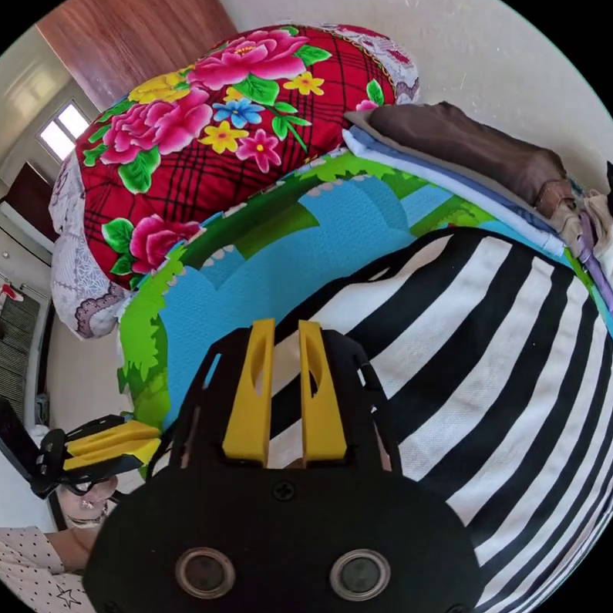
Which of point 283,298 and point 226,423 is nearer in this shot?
point 226,423

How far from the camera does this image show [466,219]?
25.0cm

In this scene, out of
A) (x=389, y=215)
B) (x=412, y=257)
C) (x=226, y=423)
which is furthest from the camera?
(x=389, y=215)

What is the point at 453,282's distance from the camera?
0.659 ft

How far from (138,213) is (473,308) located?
45.5cm

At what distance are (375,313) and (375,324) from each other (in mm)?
11

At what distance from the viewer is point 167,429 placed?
0.20 m

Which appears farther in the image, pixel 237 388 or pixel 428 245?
pixel 428 245

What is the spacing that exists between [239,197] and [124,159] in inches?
9.29

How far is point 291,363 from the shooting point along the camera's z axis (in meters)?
0.20

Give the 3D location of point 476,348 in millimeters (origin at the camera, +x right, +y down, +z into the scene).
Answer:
(161, 36, 166)

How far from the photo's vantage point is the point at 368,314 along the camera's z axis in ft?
0.68

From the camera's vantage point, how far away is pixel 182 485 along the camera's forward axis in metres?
0.04

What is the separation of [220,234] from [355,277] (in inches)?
8.85

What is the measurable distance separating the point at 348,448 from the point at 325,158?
0.47 m

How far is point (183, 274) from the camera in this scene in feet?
0.98

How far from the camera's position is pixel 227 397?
70 mm

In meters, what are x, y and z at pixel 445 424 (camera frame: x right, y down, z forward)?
(0.119, 0.095, 0.144)

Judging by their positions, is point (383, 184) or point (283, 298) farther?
point (383, 184)

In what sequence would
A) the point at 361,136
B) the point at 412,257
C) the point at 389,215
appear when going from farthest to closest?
the point at 361,136, the point at 389,215, the point at 412,257

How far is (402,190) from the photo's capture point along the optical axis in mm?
299

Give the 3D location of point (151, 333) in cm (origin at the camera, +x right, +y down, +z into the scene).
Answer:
(-22.9, 3.7, 26.8)

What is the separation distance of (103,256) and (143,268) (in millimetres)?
73
